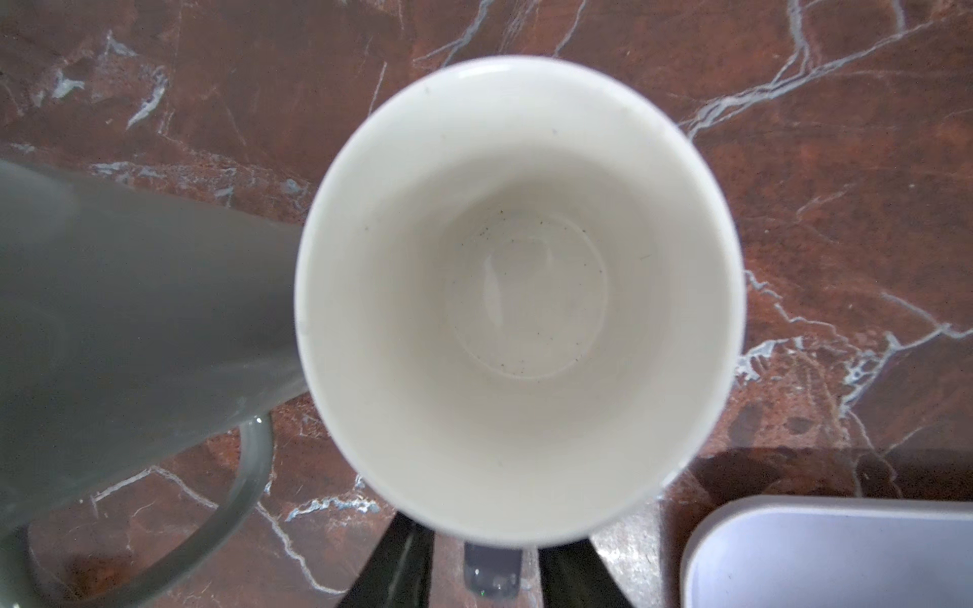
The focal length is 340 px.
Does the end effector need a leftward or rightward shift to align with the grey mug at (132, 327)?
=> Left.
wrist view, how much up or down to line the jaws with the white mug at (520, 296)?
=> Up by 25 millimetres.
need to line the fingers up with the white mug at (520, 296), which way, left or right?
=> Right.
